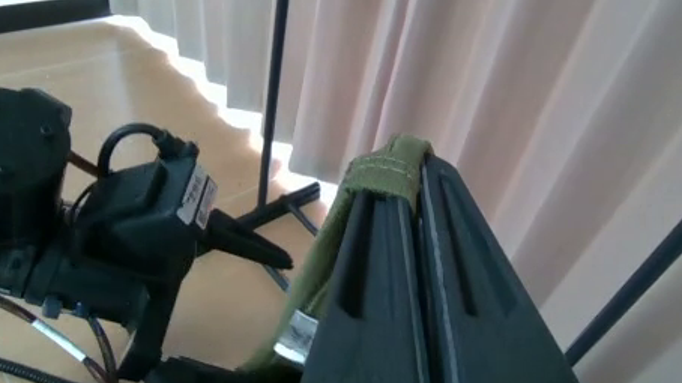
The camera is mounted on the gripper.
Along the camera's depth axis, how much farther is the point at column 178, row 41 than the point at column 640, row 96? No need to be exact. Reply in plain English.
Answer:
Behind the point at column 640, row 96, at a greater camera distance, sits the point at column 178, row 41, by 842 mm.
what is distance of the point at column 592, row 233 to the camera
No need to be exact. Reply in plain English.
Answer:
The point at column 592, row 233 sits 817 mm from the camera.
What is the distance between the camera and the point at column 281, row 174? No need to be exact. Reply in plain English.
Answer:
As far as I can tell, the point at column 281, row 174 is 1351 mm from the camera.
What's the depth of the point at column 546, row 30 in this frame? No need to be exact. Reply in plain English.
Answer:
From the viewpoint of this photo, the point at column 546, row 30 is 710 mm away.
